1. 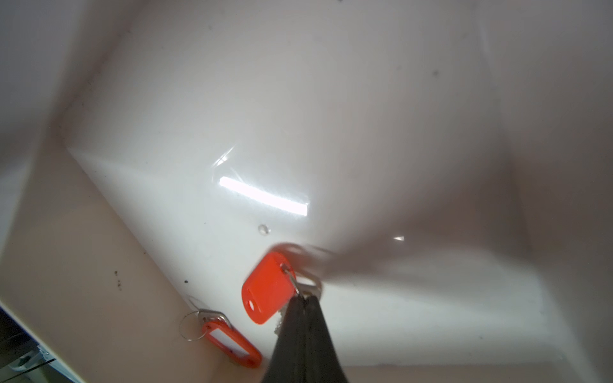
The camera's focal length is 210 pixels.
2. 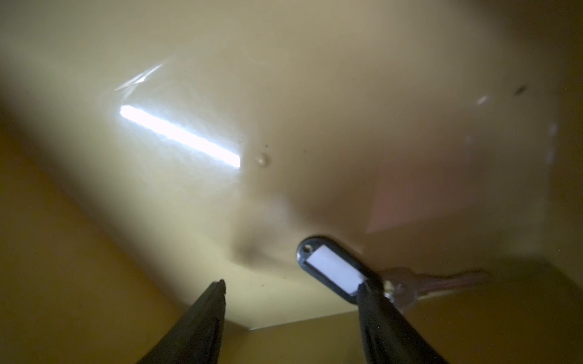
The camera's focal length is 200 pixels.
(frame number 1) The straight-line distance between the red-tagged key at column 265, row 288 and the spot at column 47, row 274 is 10.3 centimetres.
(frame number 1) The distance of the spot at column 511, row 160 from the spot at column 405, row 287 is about 5.9 centimetres.
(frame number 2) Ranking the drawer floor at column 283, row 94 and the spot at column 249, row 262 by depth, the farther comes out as the spot at column 249, row 262.
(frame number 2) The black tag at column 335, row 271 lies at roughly 10.0 centimetres from the camera.
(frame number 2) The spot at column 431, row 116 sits 7.1 centimetres from the camera.
